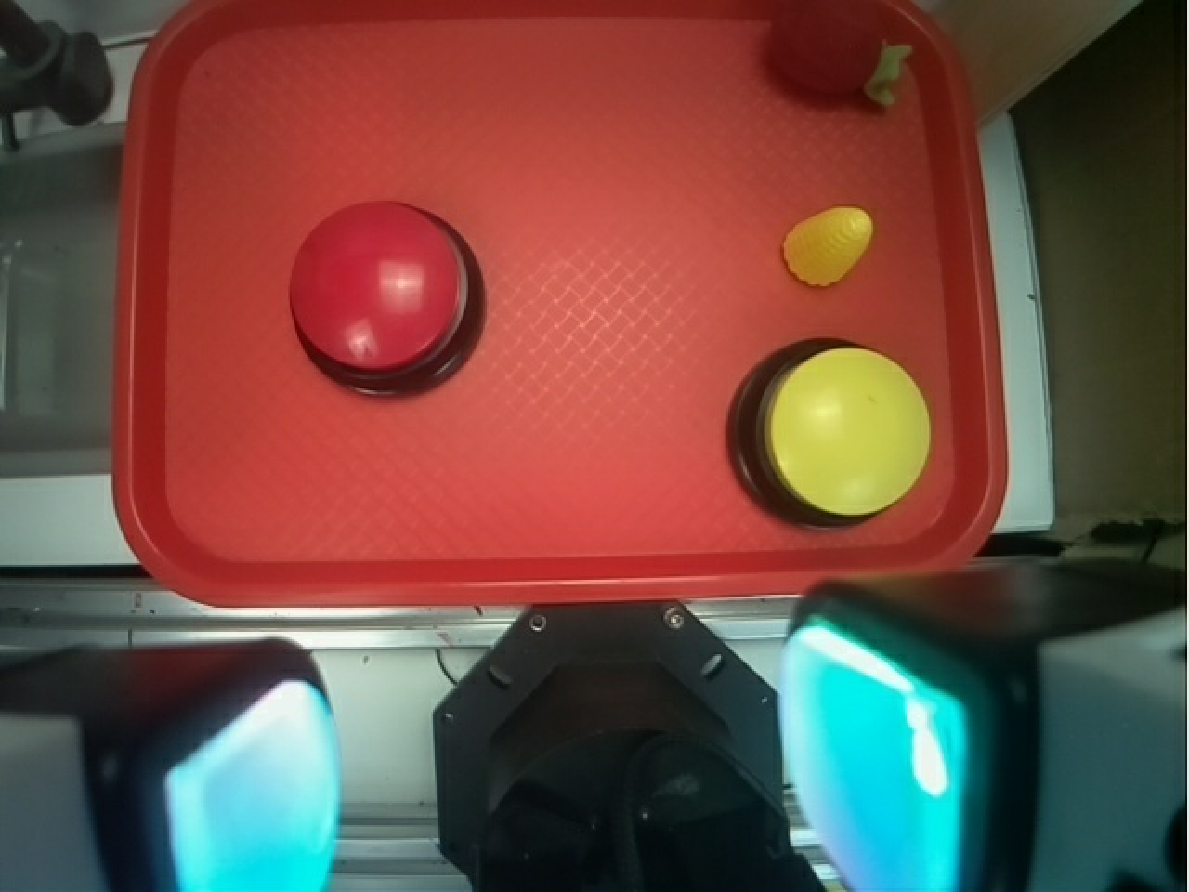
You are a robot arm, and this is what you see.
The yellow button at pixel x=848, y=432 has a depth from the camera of 24.5 centimetres.
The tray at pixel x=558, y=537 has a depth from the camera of 27.9 centimetres.
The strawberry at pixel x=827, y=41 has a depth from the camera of 26.4 centimetres.
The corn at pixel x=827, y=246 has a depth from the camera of 25.7 centimetres.
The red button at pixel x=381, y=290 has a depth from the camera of 23.1 centimetres.
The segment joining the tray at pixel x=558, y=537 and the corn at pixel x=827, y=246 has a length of 17.2 centimetres.
